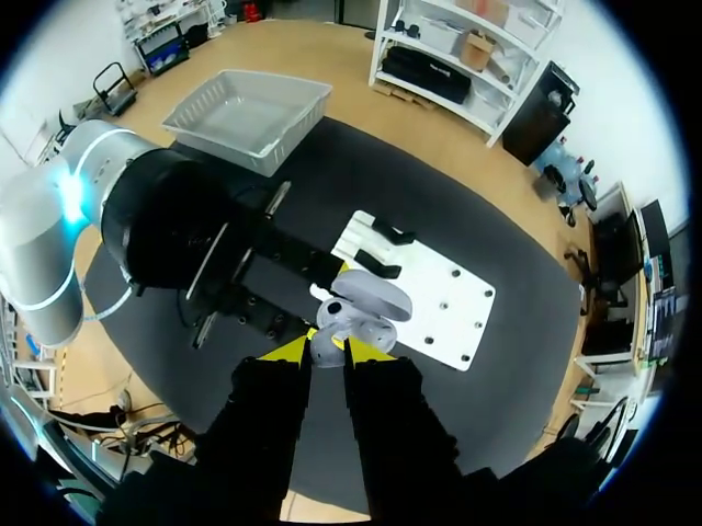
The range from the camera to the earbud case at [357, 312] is 0.13 m.
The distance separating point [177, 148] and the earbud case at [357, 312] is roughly 0.57 m.
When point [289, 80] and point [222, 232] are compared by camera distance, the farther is point [289, 80].
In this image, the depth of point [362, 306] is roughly 0.13 m.
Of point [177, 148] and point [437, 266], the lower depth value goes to point [437, 266].
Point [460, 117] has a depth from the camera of 1.58 m.
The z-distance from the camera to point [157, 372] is 0.28 m.
